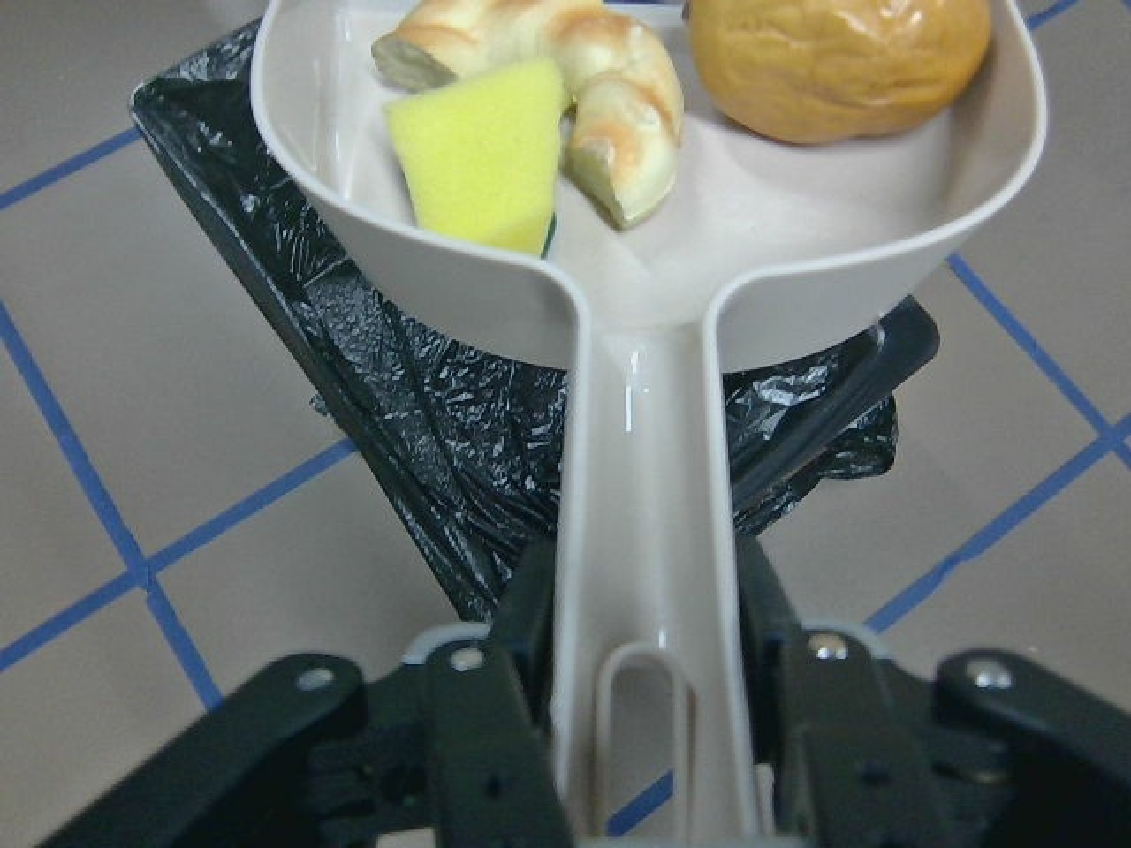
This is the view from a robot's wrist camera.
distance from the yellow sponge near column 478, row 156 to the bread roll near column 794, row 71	84 mm.
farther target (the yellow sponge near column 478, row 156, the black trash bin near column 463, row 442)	The black trash bin.
